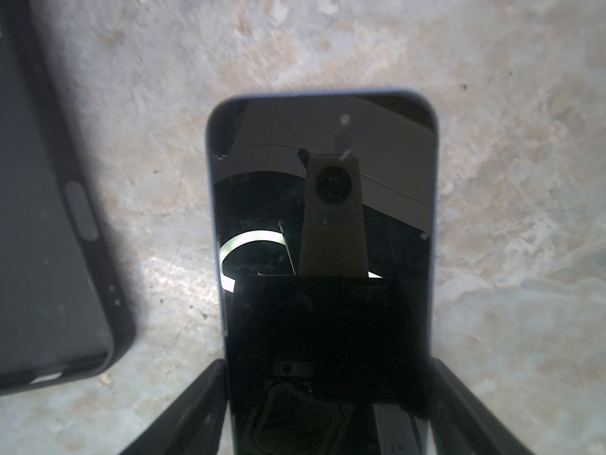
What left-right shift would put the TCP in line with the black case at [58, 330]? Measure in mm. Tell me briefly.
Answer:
100 millimetres left, roughly.
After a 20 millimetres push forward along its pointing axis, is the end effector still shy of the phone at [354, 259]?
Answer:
nope
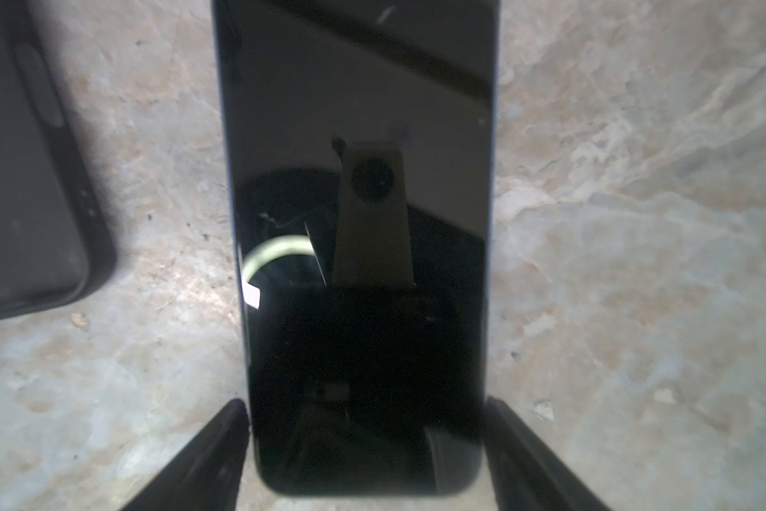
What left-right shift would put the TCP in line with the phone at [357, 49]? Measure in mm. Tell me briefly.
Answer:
1 millimetre left, roughly.
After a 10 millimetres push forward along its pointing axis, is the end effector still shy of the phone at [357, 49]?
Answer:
yep
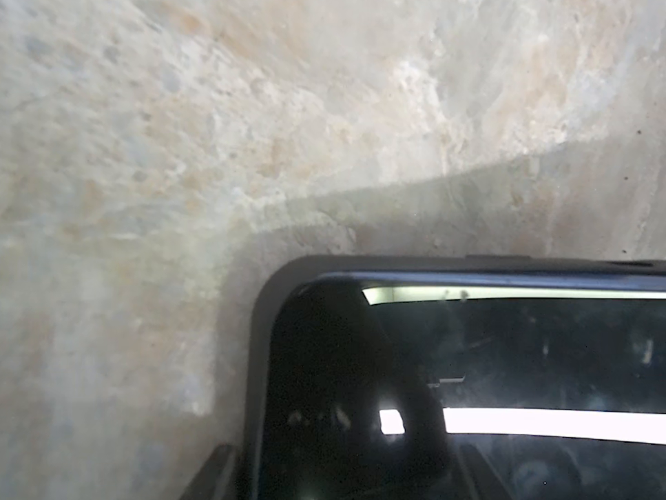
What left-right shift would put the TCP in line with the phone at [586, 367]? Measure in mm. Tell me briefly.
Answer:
56 millimetres right, roughly.
